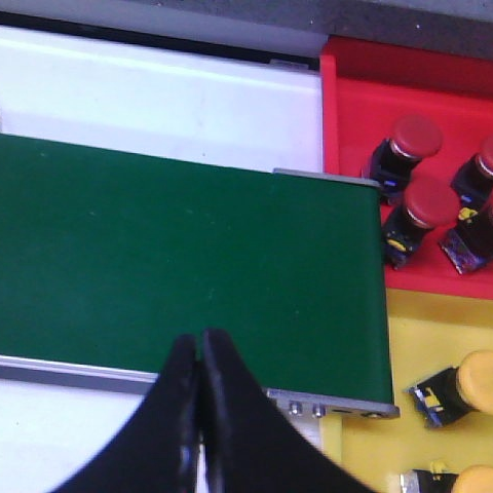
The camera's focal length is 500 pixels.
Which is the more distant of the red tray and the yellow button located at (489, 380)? red tray
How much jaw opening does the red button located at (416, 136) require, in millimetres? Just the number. 36
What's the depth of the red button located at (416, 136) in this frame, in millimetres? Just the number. 371
